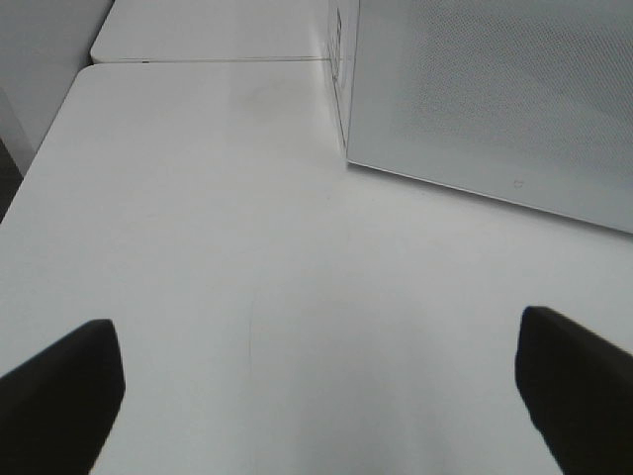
* **front-most of the point at (42,150), the door at (495,99):** the door at (495,99)
* **closer to camera (the point at (528,239) vs the point at (39,435)):** the point at (39,435)
* **the point at (237,231) camera distance:** 49cm
* **depth at the point at (23,203):** 51cm
* **Distance (the door at (495,99), the point at (23,203)):** 47cm
* **the point at (135,39) z distance from camera:** 75cm
* **the point at (416,303) depth value:** 43cm
